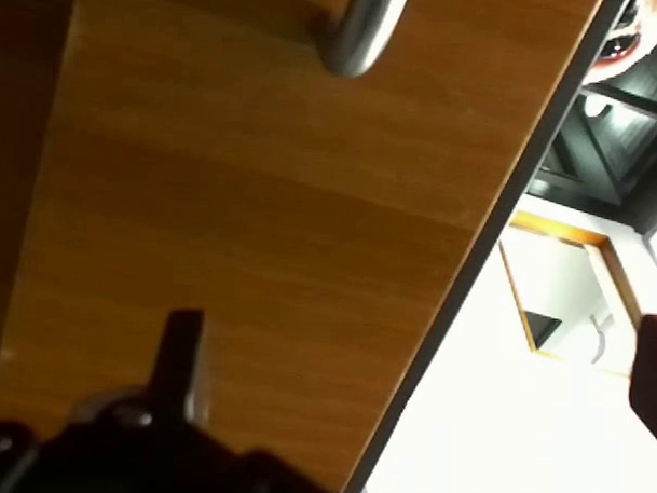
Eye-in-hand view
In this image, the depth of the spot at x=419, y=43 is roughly 7 inches.
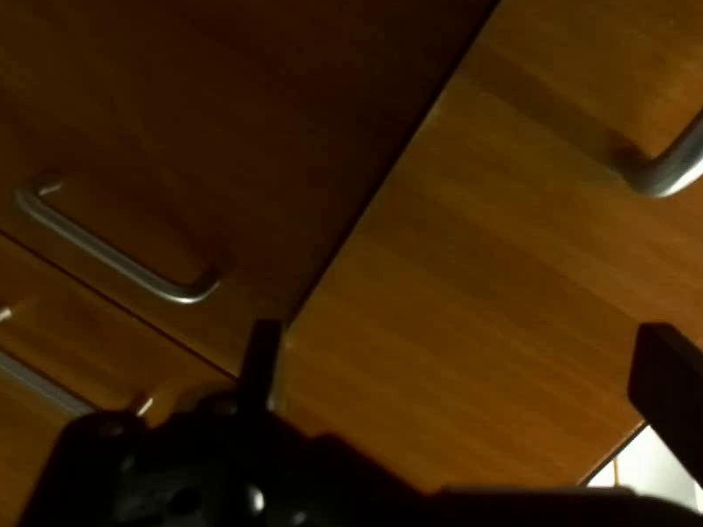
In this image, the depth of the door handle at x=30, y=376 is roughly 13 inches.
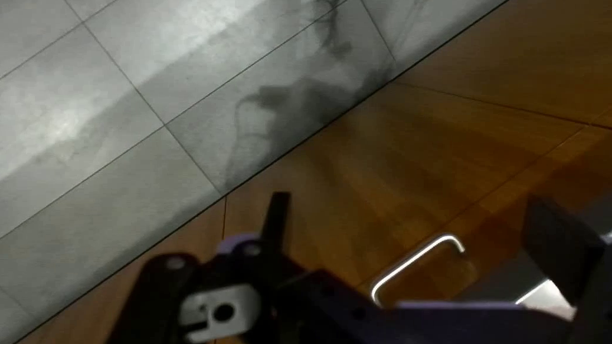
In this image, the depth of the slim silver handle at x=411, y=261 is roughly 18 inches.
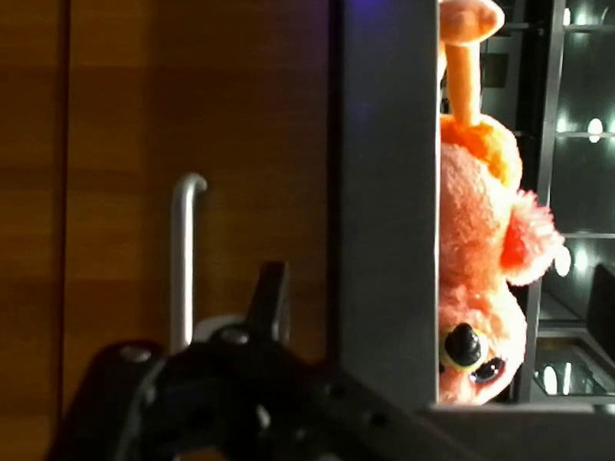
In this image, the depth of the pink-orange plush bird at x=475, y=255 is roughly 12 inches.
